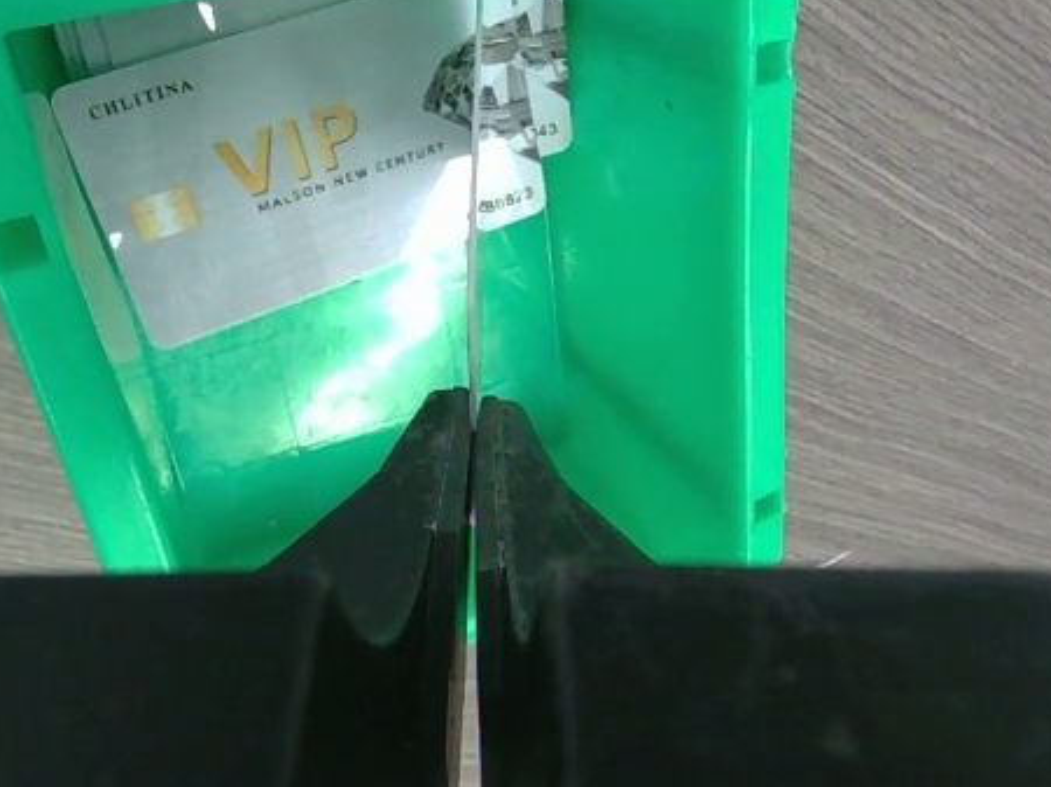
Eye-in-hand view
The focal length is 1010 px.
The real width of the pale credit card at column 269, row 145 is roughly 7.2 cm.
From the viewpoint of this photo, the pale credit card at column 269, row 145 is 18.5 cm away.
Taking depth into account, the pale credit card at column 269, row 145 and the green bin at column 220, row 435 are 7.7 cm apart.
